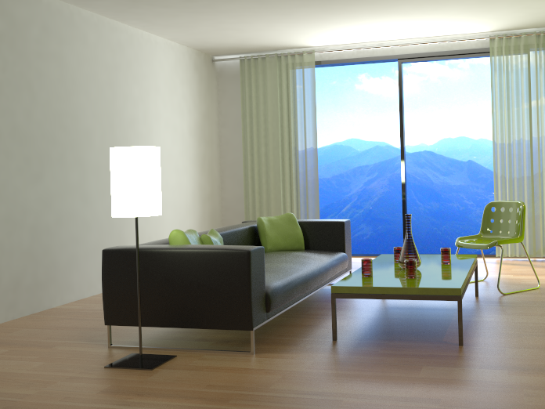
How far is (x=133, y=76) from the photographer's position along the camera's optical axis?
23.7 ft

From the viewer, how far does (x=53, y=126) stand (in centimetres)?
602

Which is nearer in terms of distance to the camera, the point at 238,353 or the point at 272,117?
the point at 238,353

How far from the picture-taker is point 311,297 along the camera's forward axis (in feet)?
19.6

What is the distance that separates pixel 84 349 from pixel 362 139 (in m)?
10.8

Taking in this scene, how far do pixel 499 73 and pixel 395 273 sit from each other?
400 centimetres

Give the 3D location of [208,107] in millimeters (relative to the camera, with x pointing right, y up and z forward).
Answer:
(-815, 1241, 8916)

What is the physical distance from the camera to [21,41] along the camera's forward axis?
5.64m

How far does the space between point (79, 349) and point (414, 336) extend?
2.12 m

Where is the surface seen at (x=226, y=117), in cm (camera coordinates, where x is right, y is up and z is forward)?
(-60, 114, 917)

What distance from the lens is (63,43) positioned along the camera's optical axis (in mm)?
6151

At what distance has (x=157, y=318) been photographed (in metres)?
4.35

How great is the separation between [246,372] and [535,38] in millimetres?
5699

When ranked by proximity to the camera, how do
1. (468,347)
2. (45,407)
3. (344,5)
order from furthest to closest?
(344,5), (468,347), (45,407)

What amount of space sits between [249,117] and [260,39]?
47.6 inches

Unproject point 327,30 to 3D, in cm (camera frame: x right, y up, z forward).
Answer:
(61, 192, 760)

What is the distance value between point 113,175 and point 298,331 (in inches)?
65.4

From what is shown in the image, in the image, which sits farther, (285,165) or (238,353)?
(285,165)

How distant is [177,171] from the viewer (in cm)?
810

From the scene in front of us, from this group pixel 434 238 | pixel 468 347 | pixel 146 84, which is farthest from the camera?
pixel 434 238

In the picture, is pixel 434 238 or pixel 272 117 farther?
pixel 434 238

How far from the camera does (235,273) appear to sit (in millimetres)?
4154

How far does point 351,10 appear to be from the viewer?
6661mm
